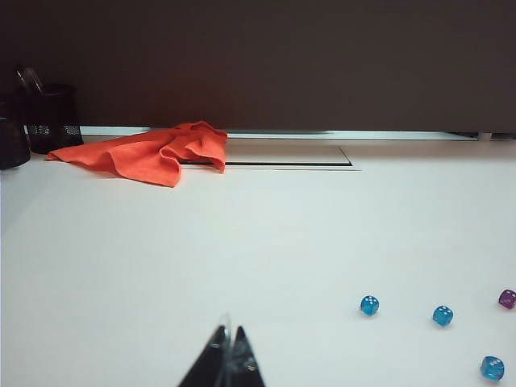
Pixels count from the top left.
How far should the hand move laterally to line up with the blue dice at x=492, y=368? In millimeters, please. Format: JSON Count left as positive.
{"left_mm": -172}
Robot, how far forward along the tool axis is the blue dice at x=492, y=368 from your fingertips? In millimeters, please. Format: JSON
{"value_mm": 107}
